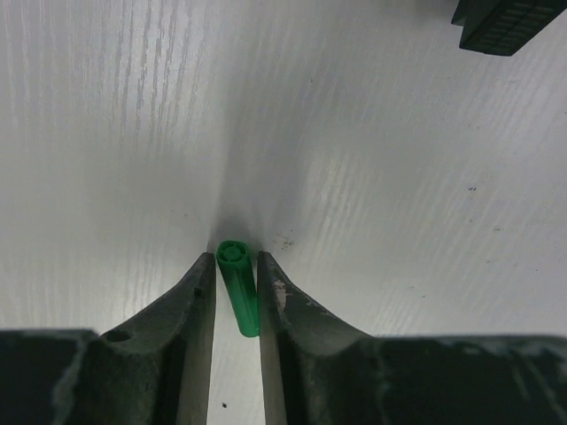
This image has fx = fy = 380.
Prompt: Estimate how far from the lens the green marker cap is.
Response: 5.8 inches

